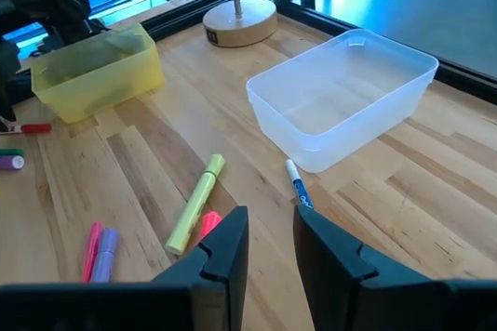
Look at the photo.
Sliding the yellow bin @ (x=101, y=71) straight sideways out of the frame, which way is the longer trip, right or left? right
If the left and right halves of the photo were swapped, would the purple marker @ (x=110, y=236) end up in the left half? no
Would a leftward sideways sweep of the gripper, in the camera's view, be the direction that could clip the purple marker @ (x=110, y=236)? yes
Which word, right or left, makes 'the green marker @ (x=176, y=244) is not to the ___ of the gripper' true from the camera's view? right
